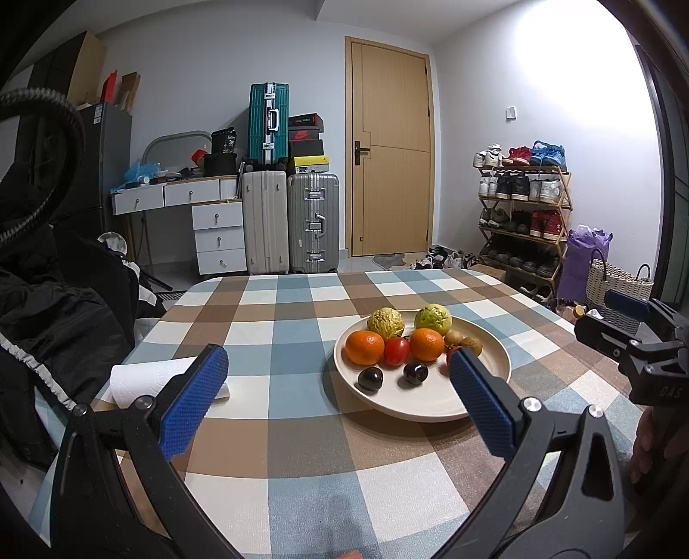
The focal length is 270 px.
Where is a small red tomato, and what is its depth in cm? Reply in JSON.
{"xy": [395, 352], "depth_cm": 27.0}
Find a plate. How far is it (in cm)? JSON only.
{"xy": [431, 402], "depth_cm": 21.8}
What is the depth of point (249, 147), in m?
1.558
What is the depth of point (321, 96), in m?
1.939
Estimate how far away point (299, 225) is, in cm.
172.6
